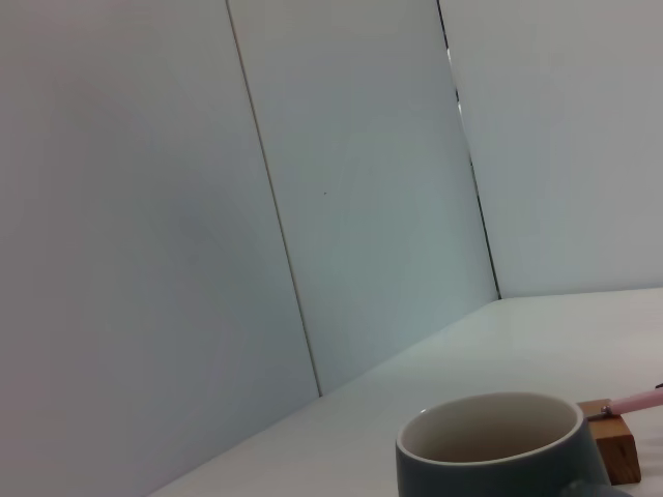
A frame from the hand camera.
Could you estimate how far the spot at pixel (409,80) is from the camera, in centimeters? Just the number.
81.7

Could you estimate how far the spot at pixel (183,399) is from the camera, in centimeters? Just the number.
54.2

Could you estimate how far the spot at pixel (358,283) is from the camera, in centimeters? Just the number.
71.5

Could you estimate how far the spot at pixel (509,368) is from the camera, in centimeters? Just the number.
61.3

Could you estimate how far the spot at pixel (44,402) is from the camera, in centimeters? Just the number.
46.0

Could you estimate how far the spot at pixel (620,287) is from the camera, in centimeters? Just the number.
81.4

